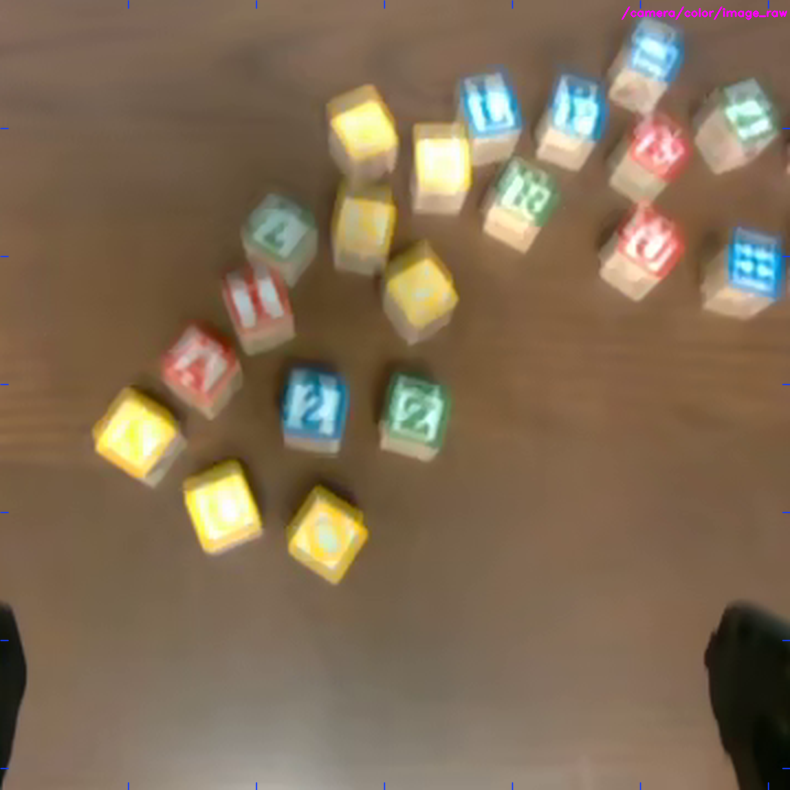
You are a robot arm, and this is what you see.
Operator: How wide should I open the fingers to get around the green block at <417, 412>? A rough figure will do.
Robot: I'd put it at 3 cm.
